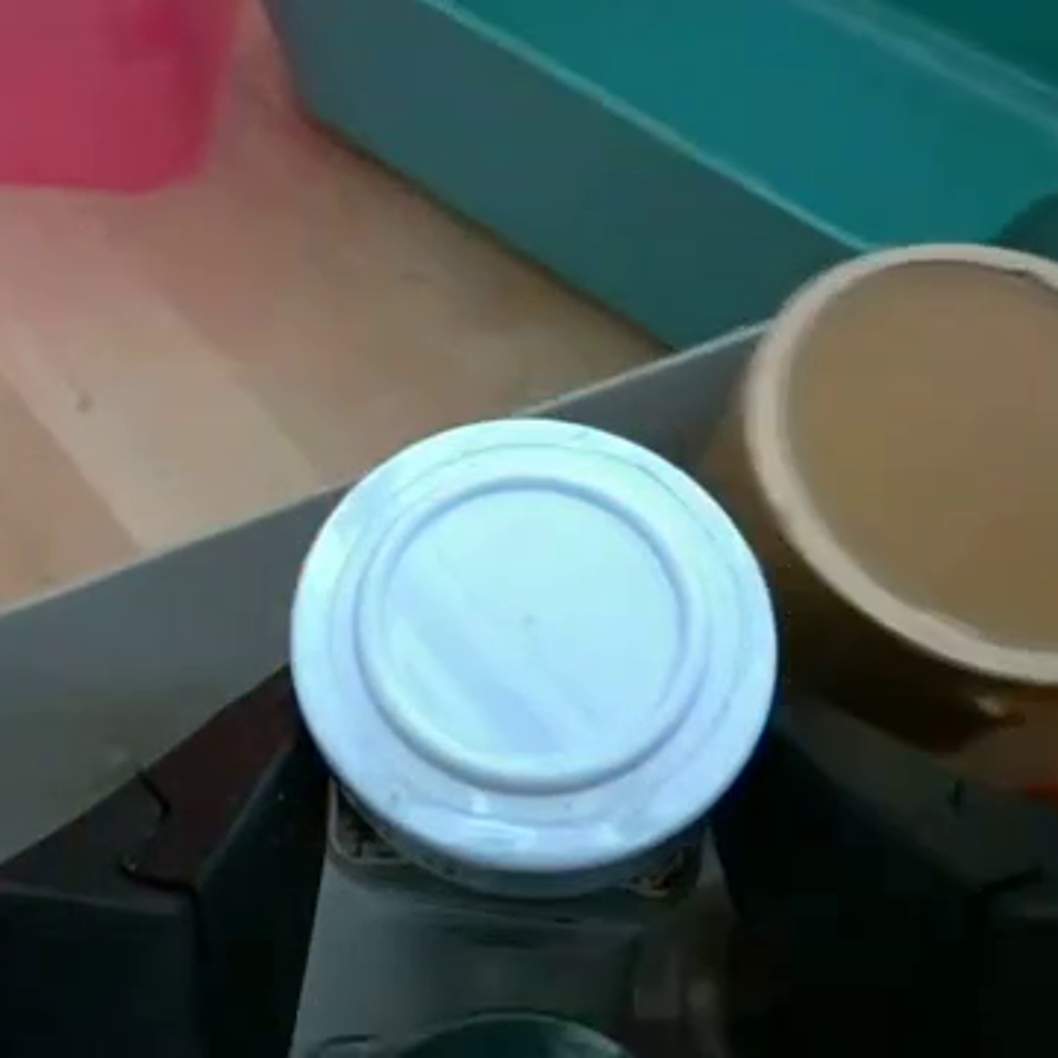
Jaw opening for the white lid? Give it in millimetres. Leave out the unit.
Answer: 44
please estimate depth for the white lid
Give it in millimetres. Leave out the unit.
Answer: 88
